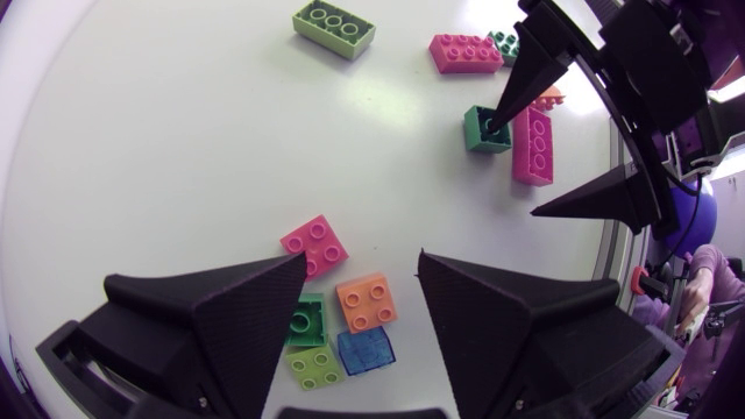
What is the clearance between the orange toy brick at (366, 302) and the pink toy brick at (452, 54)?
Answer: 0.162 meters
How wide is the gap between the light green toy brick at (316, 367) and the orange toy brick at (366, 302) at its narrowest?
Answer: 0.017 meters
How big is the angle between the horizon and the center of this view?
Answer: 80 deg
